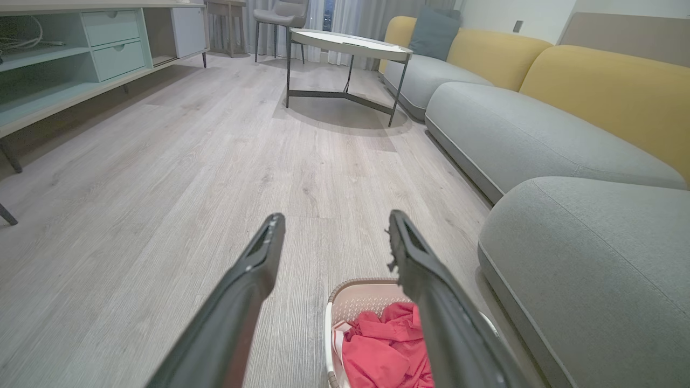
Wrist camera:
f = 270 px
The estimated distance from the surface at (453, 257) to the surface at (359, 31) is 370.5cm.
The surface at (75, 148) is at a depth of 104.8cm.
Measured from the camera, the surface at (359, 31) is 366.1cm away.
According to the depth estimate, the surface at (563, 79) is 145.1cm from the camera.
